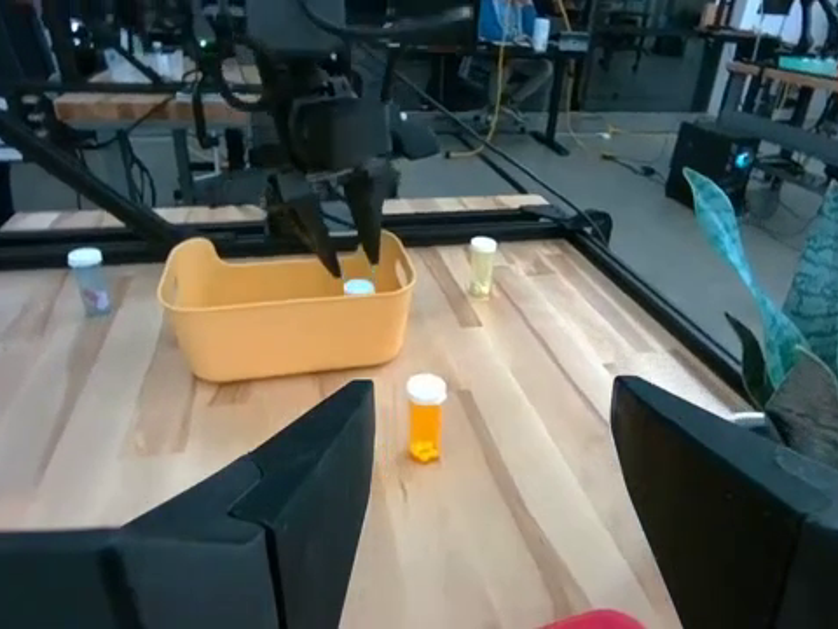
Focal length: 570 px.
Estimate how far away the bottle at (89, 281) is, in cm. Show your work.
Real size ≈ 6.3 cm
Edge pixels: (83, 249), (96, 314)
Size in pixels = sqrt((96 - 83)^2 + (314 - 249)^2) = 66 px
Distance from the camera = focal length * real size / size in pixels = 570 * 6.3 / 66 = 54.4 cm
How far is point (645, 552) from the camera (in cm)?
34.4
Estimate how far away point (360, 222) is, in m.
0.469
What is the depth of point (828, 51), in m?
3.241
